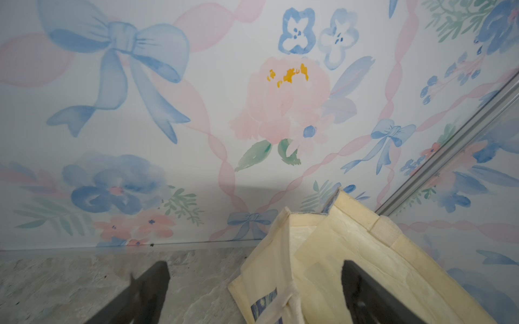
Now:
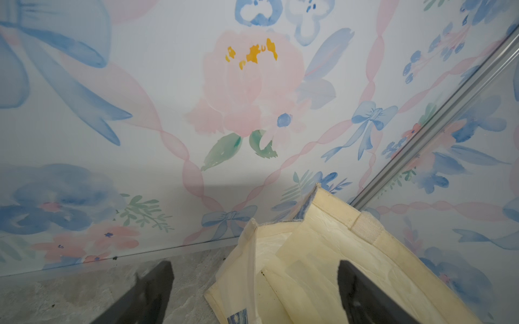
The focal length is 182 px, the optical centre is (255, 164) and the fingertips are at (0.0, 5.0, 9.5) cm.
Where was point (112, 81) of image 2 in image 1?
[182, 93]
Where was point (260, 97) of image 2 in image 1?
[291, 110]
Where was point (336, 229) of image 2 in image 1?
[356, 231]
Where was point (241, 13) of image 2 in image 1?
[283, 44]
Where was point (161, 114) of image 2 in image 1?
[211, 121]
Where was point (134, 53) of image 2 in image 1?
[201, 73]
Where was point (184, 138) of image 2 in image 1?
[225, 141]
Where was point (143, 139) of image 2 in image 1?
[195, 140]
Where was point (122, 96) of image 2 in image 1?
[186, 105]
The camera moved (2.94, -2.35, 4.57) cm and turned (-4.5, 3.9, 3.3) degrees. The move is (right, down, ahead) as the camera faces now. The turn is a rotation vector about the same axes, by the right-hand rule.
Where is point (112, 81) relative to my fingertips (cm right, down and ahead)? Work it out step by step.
Same point in image 1: (182, 93)
Lens distortion: small
With the camera's turn undone = (182, 93) rotated by (4.5, -3.9, -3.3) degrees = (160, 78)
Disparity in x = 160 − 112 = 48 px
Pixels from centre = 160 − 255 = -95 px
Depth = (focal length × move right − pixels from centre × move ahead) ÷ disparity = (182 × 2.94 − (-95) × 4.57) ÷ 48 = (535.08 − (-434.15)) ÷ 48 = 969.23 ÷ 48 = 20.2 cm
Right of the camera ≈ -16.0 cm
Down from the camera ≈ -8.8 cm
From the fingertips = (right, down, depth) − fingertips = (-16.0, -8.8, 20.2) − (0.0, 5.0, 9.5) = (-16.0, -13.8, 10.7) cm
Is that point where the fingertips would close? no
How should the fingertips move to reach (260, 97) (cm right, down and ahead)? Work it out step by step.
Same point in image 1: (291, 110)
Lens distortion: small
With the camera's turn undone = (291, 110) rotated by (4.5, -3.9, -3.3) degrees = (275, 93)
Disparity in x = 275 − 260 = 15 px
Pixels from centre = 275 − 255 = 20 px
Depth = (focal length × move right − pixels from centre × move ahead) ÷ disparity = (182 × 2.94 − 20 × 4.57) ÷ 15 = (535.08 − 91.4) ÷ 15 = 443.68 ÷ 15 = 29.6 cm
Right of the camera ≈ 0.9 cm
Down from the camera ≈ -10.4 cm
From the fingertips = (right, down, depth) − fingertips = (0.9, -10.4, 29.6) − (0.0, 5.0, 9.5) = (0.9, -15.4, 20.1) cm
Is that point where the fingertips would close? no
